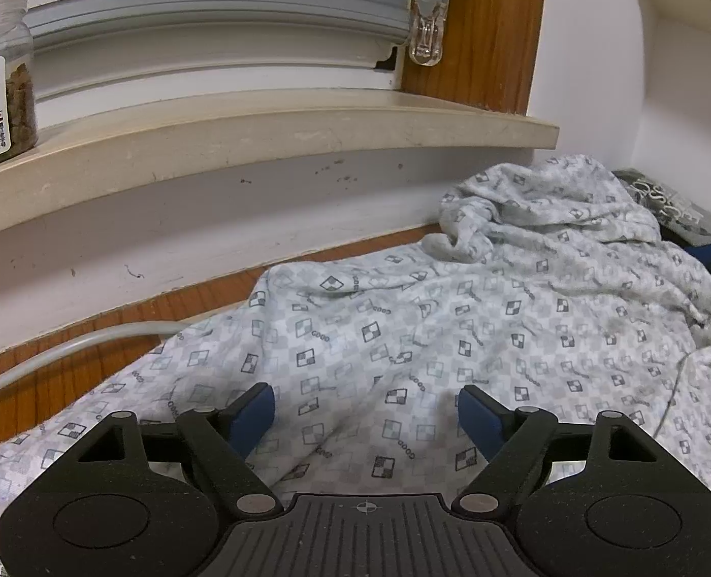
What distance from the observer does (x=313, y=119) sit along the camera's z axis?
0.187 metres

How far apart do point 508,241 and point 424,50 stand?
0.201m

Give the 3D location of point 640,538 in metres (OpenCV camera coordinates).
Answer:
(0.046, 0.041, 0.038)

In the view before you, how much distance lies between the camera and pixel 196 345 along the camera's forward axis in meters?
0.169

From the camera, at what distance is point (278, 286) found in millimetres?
203

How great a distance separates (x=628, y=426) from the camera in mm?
76

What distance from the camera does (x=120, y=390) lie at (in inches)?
5.52

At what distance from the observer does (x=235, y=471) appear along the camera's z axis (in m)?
0.070

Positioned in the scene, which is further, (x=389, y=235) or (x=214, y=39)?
(x=389, y=235)

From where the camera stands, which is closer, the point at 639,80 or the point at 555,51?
the point at 555,51

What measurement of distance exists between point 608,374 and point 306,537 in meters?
0.191

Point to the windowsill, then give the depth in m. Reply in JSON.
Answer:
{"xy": [257, 126], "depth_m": 0.170}

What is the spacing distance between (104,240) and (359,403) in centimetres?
17.0

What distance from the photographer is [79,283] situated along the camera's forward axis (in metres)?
0.185

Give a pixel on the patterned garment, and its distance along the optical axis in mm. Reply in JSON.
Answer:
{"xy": [460, 318], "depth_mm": 204}

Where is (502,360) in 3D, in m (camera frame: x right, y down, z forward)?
(0.074, 0.036, 0.180)

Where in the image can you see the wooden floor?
(29,384)

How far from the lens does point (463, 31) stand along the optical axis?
28.1 cm

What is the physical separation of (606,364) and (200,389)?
0.210m

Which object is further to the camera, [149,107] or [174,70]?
[174,70]
